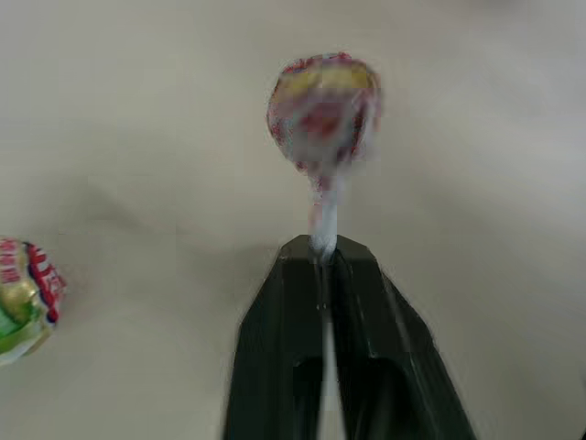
Camera-to-point at (147,231) range? I need it in centimeters. Seen from the camera, the point at (147,231) lies at a depth of 11.7 centimetres.
The point at (163,202) — depth? I need it in centimeters. Looking through the camera, the point at (163,202) is about 12.1 centimetres away.
What's the depth to the point at (39,250)? I need it in centimeters. The point at (39,250) lies at roughly 10.5 centimetres from the camera.
